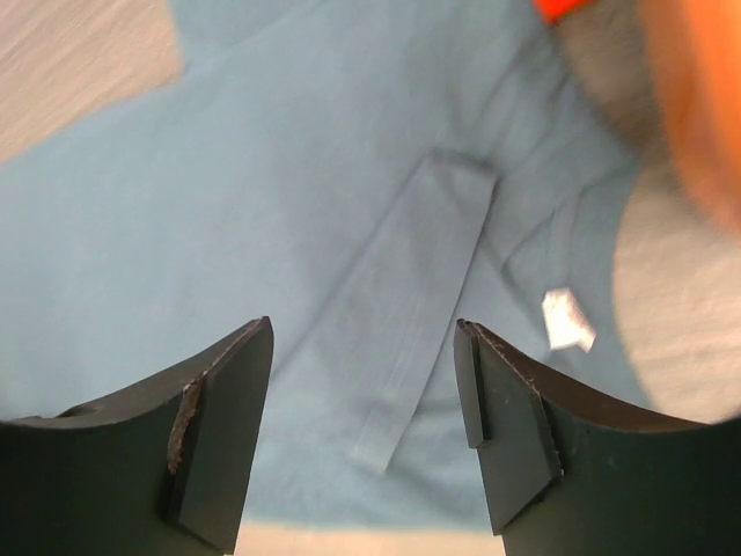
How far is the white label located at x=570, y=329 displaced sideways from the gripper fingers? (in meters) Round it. right: 0.11
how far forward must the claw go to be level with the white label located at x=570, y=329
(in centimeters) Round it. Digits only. 5
